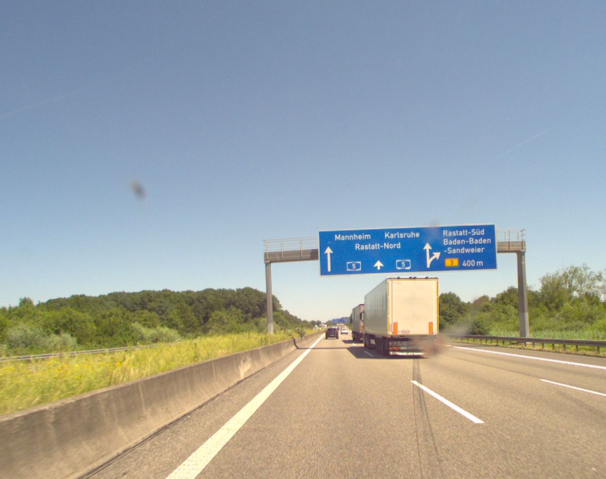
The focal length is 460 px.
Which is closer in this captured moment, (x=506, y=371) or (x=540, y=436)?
(x=540, y=436)

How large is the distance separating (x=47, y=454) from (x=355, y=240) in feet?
104

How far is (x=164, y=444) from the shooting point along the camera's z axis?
229 inches

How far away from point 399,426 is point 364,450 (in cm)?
142

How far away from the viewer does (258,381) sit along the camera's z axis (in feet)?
42.4

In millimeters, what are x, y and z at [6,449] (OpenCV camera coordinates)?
(-2519, 1751, 3751)

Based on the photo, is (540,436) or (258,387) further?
(258,387)

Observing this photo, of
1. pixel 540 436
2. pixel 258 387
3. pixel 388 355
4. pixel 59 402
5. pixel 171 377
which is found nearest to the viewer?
pixel 59 402

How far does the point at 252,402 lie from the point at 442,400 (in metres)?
3.94

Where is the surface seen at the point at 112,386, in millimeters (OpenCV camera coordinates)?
(-2516, 1914, 5914)

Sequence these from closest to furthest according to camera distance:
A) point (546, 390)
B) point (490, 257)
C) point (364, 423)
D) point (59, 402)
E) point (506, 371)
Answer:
1. point (59, 402)
2. point (364, 423)
3. point (546, 390)
4. point (506, 371)
5. point (490, 257)

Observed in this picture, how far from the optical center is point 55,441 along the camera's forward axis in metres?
4.39

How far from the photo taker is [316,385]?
11920 mm

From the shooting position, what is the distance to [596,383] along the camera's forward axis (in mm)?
11251

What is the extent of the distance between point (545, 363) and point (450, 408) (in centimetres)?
1232

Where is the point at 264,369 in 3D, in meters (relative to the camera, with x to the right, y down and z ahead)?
(-1.49, 4.93, 17.17)

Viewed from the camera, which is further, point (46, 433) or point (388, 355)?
point (388, 355)

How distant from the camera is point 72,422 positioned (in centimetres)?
476

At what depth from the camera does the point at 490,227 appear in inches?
1364

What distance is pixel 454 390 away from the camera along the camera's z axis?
10363 millimetres

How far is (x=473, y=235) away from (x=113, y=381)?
1268 inches

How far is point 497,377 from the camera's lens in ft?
42.9

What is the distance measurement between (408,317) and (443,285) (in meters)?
2.28
